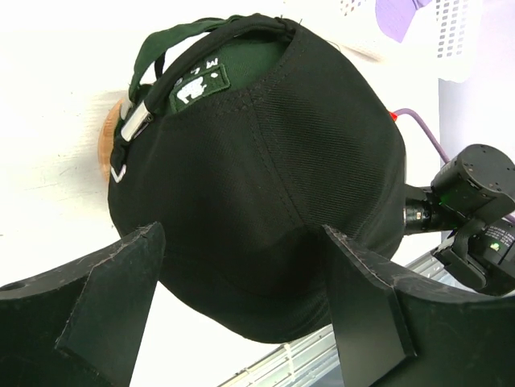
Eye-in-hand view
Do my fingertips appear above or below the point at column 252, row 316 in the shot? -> above
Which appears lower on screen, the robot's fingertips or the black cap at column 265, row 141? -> the robot's fingertips
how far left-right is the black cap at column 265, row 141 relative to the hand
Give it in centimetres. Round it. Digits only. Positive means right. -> 1
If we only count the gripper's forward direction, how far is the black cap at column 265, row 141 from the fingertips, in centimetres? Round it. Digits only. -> 3
